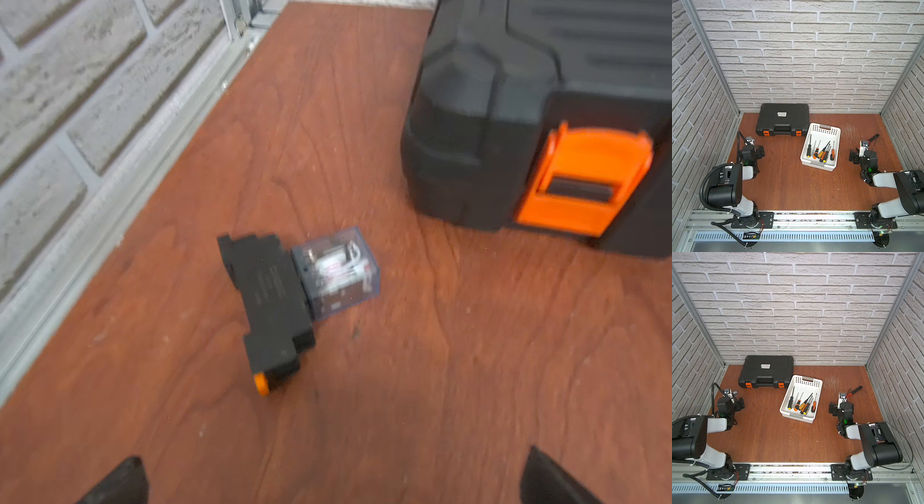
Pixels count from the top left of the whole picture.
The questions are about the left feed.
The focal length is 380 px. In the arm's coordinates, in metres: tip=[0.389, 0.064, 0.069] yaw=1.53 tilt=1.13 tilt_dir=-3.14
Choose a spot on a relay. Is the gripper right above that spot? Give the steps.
Relay: at (292, 301)
Where the gripper would land: (351, 499)
Offset right in the image: about -0.023 m
Offset up in the image: about 0.066 m
Image right, in the arm's axes = (cos(yaw), sin(yaw)) = (cos(1.53), sin(1.53)) = (0.041, 0.999)
Image up, in the arm's axes = (-sin(yaw), cos(yaw)) = (-0.999, 0.041)
Move = offset right * image right + offset up * image up = -0.023 * (0.041, 0.999) + 0.066 * (-0.999, 0.041) = (-0.067, -0.020) m
Goal = tip + move = (0.389, 0.064) + (-0.067, -0.020) = (0.322, 0.044) m
Distance to move = sqrt((-0.067)^2 + (-0.020)^2) = 0.070 m
Lined up (within 0.02 m)? 0.070 >= 0.02, so no
